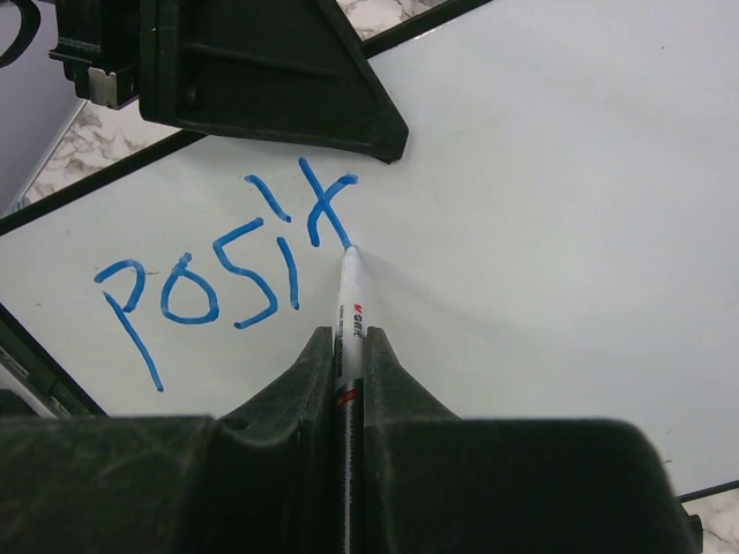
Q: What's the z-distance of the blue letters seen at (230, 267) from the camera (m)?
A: 0.187
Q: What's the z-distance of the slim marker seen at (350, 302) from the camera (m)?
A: 0.152
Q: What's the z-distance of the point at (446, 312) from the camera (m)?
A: 0.202
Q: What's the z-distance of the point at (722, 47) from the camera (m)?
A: 0.155
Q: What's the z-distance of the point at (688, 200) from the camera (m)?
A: 0.181
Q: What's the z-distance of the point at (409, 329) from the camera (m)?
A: 0.205
